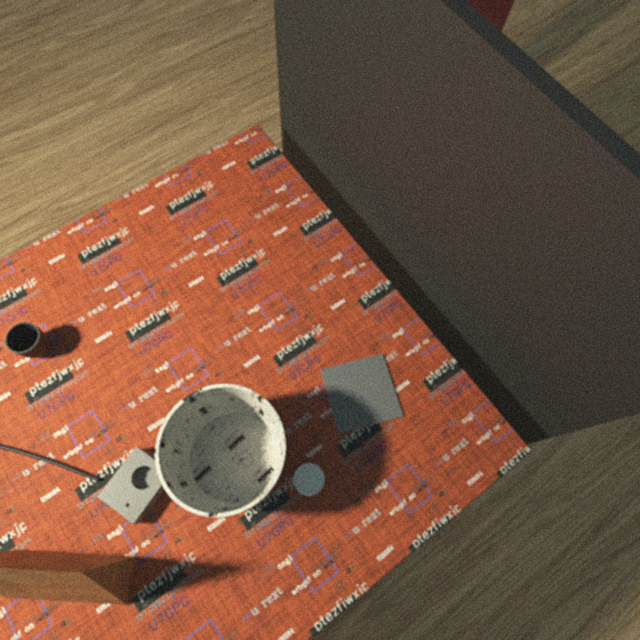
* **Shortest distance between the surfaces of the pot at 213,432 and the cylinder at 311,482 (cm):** 1.9
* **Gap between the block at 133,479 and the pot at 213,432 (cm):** 1.2
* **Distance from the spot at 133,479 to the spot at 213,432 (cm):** 11.4
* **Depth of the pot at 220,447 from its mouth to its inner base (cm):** 10.8
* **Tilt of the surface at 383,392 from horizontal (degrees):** 0
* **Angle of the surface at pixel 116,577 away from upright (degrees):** 0
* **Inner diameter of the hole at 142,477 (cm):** 2.9
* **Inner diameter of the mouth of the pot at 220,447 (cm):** 13.9
